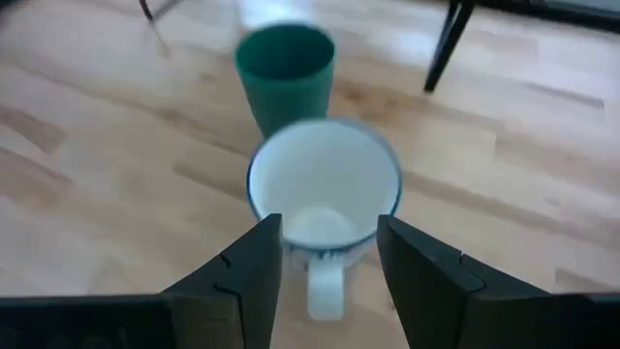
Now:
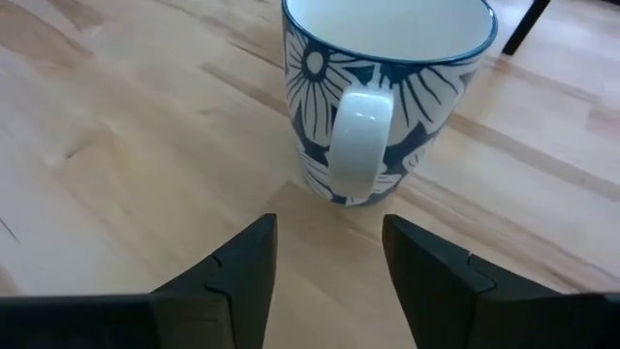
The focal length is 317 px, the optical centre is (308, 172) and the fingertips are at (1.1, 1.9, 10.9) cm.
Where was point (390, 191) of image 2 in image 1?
[355, 264]
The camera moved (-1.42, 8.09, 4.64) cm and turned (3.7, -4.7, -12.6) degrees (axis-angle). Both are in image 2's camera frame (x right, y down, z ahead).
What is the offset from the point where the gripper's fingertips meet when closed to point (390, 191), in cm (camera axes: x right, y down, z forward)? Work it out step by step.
Match in image 1: (355, 264)
Lens distortion: small
With the camera's turn undone = (355, 264) rotated by (-3.7, 4.7, 12.6) degrees = (359, 299)
Disparity in y = 299 - 191 = 108 px
Pixels from centre = 299 - 172 = 127 px
Depth = (focal length * move down - pixels from centre * move ahead) / disparity = (317 * 8.09 - 127 * 4.64) / 108 = (2564.53 - 589.28) / 108 = 1975.25 / 108 = 18.3 cm
Right of the camera = (x - centre x) * depth / focal length = (390 - 308) * 18.3 / 317 = 4.7 cm
Down from the camera = (y - centre y) * depth / focal length = (191 - 172) * 18.3 / 317 = 1.1 cm
From the fingertips = (right, down, depth) - fingertips = (4.7, 1.1, 18.3) - (1.1, 1.9, 10.9) = (3.6, -0.8, 7.4) cm
Would closing now pinch that exact spot? no
